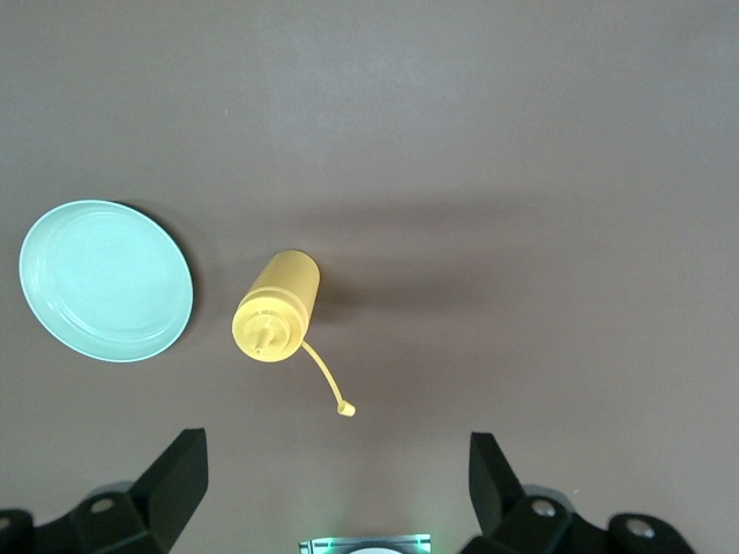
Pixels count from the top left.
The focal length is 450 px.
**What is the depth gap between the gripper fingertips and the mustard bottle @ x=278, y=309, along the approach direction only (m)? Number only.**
0.217

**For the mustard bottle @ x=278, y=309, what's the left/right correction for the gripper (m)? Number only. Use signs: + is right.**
-0.066

